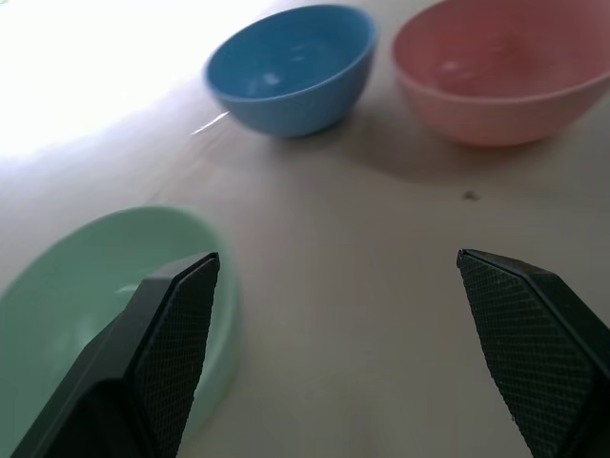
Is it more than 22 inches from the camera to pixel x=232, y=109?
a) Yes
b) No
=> b
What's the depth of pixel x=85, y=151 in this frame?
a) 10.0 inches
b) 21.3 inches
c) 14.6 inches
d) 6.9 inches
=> c
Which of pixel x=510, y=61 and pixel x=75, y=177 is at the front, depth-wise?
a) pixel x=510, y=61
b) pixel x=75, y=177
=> a
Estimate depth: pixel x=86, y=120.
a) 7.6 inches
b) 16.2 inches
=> b
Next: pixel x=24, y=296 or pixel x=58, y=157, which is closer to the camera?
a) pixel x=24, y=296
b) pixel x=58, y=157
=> a
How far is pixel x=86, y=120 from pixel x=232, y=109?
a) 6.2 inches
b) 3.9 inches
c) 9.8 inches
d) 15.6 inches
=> c
